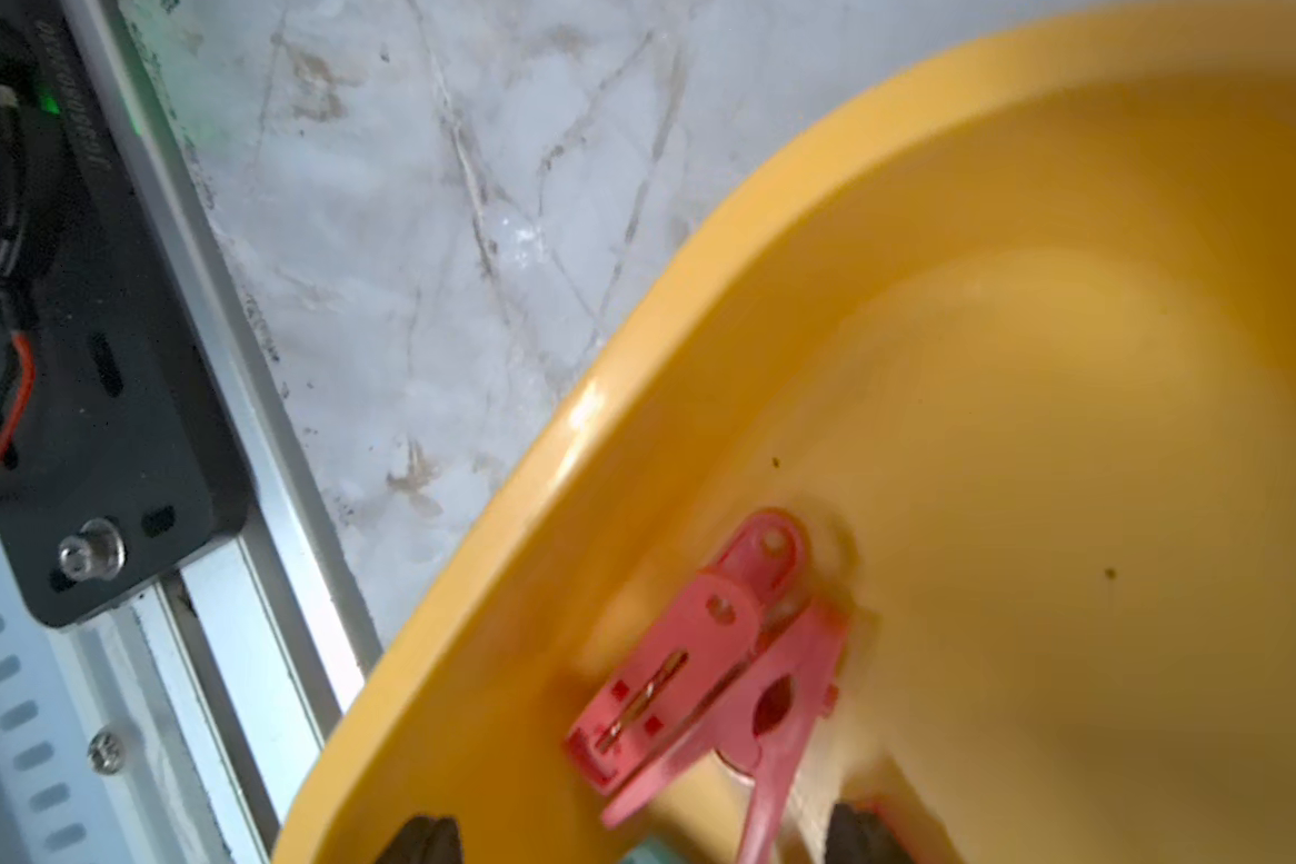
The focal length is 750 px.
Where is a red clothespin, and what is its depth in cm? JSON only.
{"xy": [700, 641], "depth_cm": 12.6}
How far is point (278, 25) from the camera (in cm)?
15.8
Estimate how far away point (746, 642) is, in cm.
12.3
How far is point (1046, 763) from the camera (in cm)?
12.1
